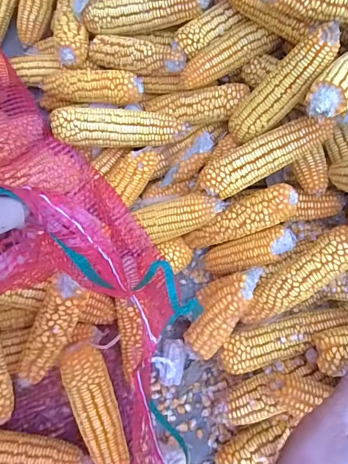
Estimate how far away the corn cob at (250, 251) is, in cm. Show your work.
Endpoints: (205, 267), (296, 237)
True size: about 12.8 cm
Size in pixels = sqrt((296 - 205)^2 + (267 - 237)^2) = 96 px
Focal length: about 380 px
Depth = focal length * true size / size in pixels = 380 * 12.8 / 96 = 50.7 cm
